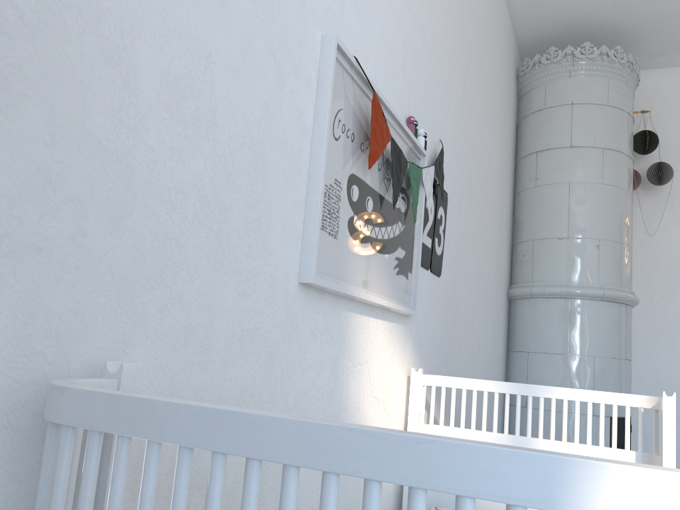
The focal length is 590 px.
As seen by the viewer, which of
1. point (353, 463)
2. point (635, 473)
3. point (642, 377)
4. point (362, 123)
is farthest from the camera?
point (642, 377)

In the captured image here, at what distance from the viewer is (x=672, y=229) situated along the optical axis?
3.79m

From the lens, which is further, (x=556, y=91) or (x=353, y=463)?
(x=556, y=91)

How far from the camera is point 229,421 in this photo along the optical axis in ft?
1.43

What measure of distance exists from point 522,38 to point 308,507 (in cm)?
346

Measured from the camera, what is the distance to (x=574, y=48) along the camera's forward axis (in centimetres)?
383

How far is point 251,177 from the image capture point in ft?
3.05

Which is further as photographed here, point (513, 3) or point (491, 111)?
point (513, 3)

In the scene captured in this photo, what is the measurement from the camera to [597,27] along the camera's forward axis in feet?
11.7

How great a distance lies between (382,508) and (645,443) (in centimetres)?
280

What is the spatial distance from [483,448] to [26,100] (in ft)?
1.68

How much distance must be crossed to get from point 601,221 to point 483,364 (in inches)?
46.7

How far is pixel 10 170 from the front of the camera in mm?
549

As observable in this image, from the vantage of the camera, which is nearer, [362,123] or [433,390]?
[362,123]

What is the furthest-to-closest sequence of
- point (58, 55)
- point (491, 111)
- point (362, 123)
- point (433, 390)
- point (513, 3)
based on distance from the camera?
point (513, 3) > point (491, 111) > point (433, 390) > point (362, 123) > point (58, 55)

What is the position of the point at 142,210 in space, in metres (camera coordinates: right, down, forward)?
(-0.24, -0.06, 0.71)

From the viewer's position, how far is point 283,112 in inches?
40.3

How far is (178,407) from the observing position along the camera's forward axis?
45 cm

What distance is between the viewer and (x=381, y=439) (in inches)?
15.3

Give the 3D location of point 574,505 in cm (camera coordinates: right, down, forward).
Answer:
(13, 14, 34)

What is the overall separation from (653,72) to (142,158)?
13.8 ft

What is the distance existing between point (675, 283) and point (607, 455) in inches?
103

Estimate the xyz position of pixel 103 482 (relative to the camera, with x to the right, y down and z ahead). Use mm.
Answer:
(-241, 227, 601)
